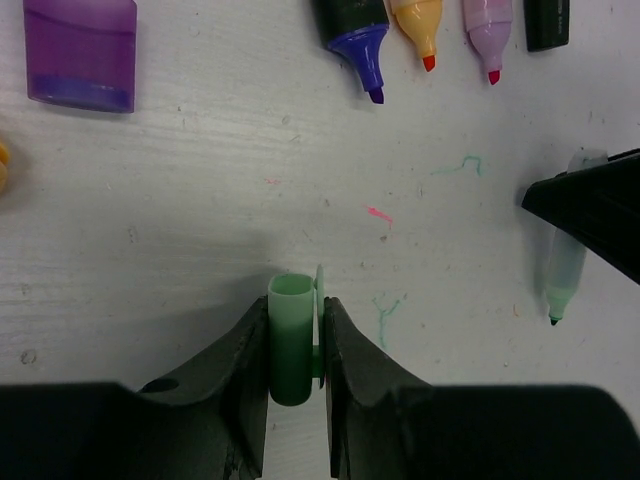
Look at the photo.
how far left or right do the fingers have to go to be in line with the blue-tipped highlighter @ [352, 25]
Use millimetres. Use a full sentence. The lateral offset of the blue-tipped highlighter @ [352, 25] from the gripper fingertips is 18 mm to the right.
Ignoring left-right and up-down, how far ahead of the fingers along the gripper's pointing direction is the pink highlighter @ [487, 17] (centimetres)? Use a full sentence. In the pointing direction, the distance still to close between the jaws and the pink highlighter @ [487, 17] is 11 cm.
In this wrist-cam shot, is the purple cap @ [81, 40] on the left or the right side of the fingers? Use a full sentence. To reach the purple cap @ [81, 40], the hand has to go left.
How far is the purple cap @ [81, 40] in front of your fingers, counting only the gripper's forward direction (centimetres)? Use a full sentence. For the fingertips to be even with the purple cap @ [81, 40], the arm must advance 3 cm.
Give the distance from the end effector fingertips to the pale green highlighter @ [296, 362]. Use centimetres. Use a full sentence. The separation between the fingertips and the pale green highlighter @ [296, 362] measures 3 cm.
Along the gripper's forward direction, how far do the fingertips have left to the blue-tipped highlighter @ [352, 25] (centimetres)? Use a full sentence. Only counting the approach direction, the blue-tipped highlighter @ [352, 25] is forward of the fingertip plane by 7 cm.
